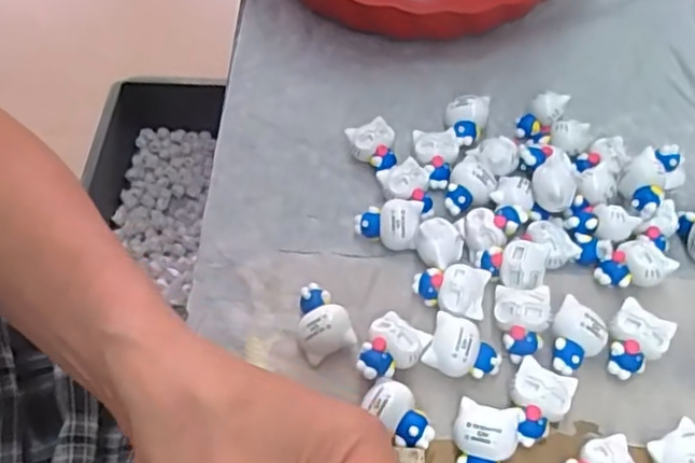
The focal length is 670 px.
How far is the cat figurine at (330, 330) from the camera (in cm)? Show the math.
Edges: (313, 282), (313, 368)
True size ≈ 4.0 cm
Size in the image = 368 - 282 = 86 px
Distance from the camera = focal length × true size / size in the image = 670 × 4.0 / 86 = 31.2 cm
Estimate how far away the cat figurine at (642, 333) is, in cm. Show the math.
Edges: (653, 314), (614, 377)
True size ≈ 3.4 cm
Size in the image = √((653 - 614)² + (377 - 314)²) = 74 px
Distance from the camera = focal length × true size / size in the image = 670 × 3.4 / 74 = 30.8 cm
